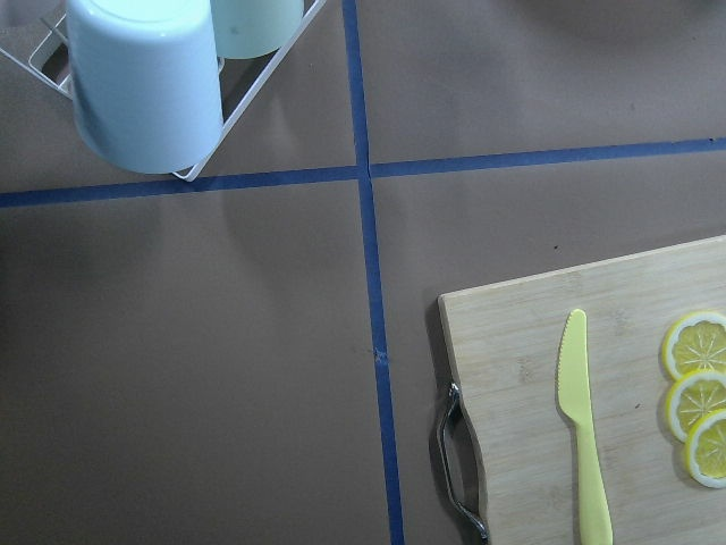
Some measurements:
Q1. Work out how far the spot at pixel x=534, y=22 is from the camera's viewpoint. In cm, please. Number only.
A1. 39

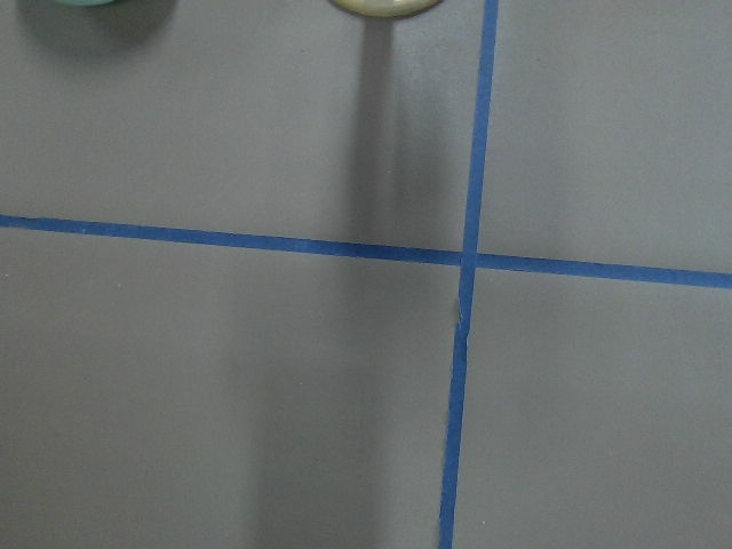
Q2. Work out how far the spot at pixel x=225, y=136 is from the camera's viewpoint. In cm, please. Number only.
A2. 40

